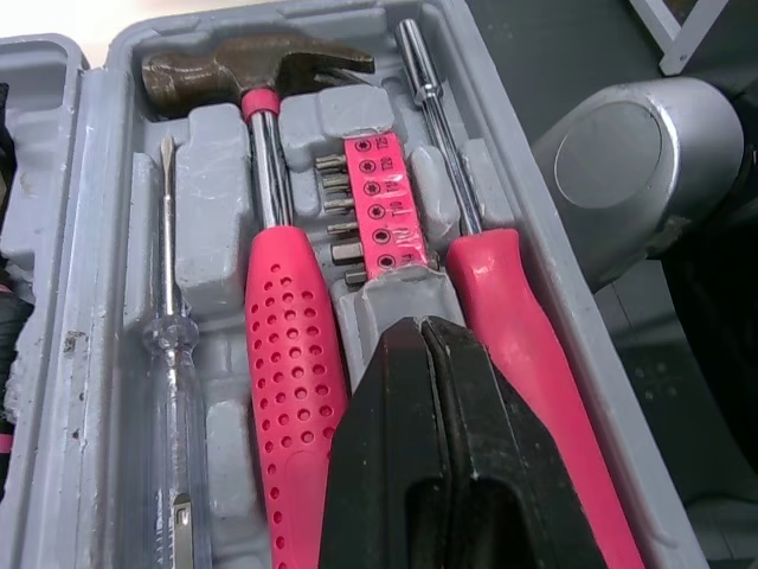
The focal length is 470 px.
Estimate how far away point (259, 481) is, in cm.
10.4
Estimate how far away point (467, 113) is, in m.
0.14
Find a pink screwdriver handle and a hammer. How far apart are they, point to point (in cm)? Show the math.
Pink screwdriver handle: at (293, 349), depth ≈ 10.7 cm
Hammer: at (249, 71), depth ≈ 14.5 cm
Difference across the image ≈ 8.4 cm
Depth difference = 14.5 - 10.7 = 3.8 cm
Total distance = √(difference across the image² + depth difference²) = √(8.4² + 3.8²) = 9.2 cm
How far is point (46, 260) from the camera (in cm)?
11.5
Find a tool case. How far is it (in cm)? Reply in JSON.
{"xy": [77, 243], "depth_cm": 11.5}
